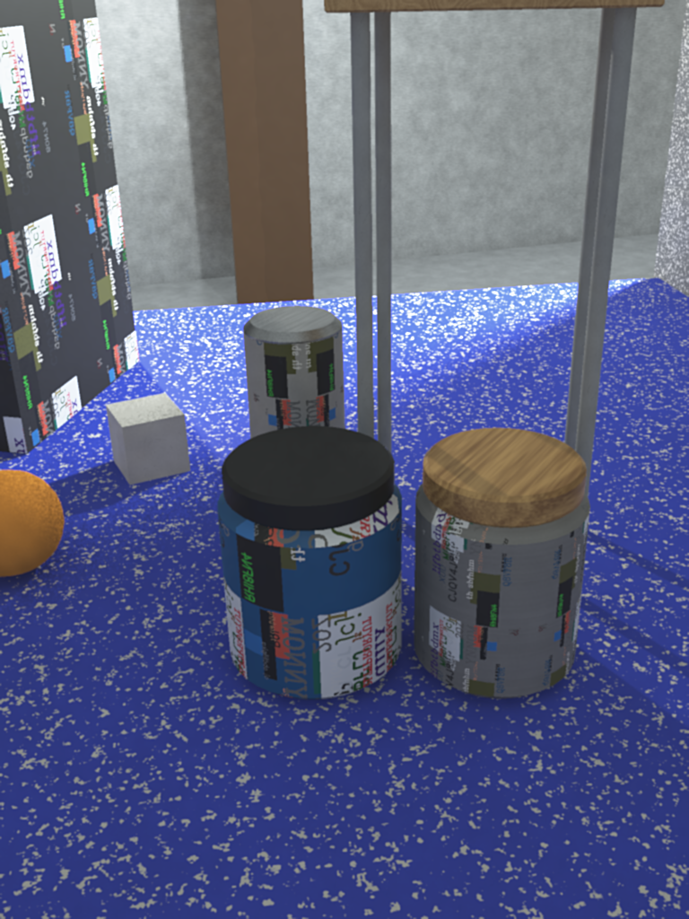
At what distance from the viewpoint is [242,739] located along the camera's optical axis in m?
0.43

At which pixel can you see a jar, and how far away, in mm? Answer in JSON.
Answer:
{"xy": [500, 561], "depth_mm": 410}

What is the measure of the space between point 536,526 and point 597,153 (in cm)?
20.2

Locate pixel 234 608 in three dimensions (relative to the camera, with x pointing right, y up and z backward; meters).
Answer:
(-0.050, -0.067, -0.444)

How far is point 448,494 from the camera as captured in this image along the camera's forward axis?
0.41 metres

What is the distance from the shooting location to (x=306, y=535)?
41.0 cm

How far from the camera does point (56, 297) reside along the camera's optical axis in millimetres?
709

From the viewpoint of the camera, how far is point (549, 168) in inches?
154.41

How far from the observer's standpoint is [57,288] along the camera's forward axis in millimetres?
709

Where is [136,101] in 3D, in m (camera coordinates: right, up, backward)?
(-0.715, 1.230, -3.391)

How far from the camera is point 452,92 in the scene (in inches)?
145.08

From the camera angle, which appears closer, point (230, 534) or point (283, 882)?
point (283, 882)

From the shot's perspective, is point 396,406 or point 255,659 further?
point 396,406

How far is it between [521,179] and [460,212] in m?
0.28

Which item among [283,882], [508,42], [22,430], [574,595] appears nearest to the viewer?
[283,882]

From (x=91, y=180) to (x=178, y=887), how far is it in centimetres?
54.5

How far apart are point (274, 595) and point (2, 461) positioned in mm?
335

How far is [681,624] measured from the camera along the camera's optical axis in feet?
1.63
